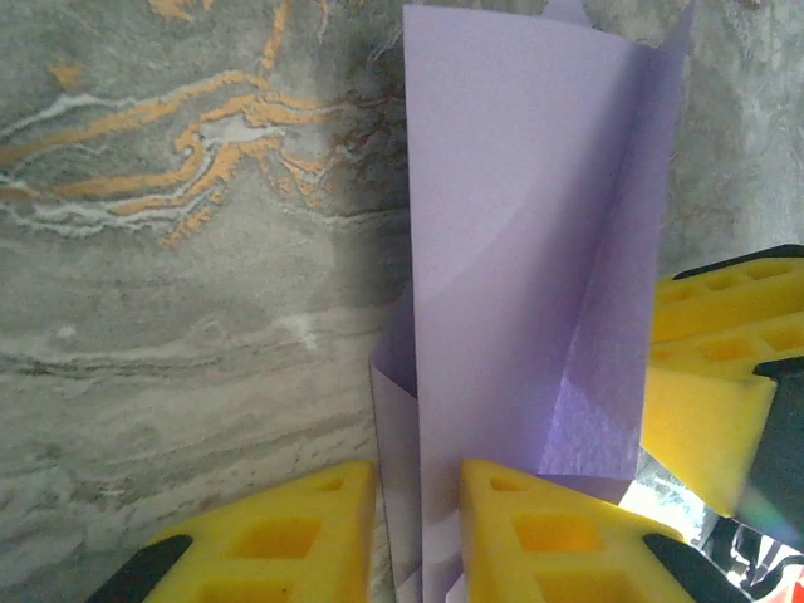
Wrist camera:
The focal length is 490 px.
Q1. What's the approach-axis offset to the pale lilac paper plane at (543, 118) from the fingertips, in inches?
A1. 0.9 in

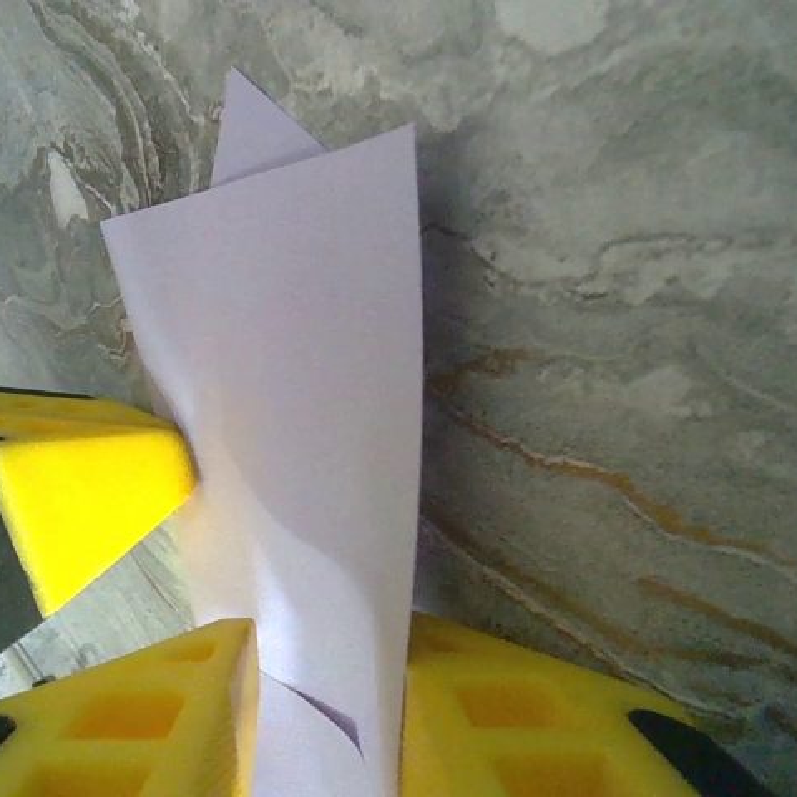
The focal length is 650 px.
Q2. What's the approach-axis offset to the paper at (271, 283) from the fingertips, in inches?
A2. 0.9 in

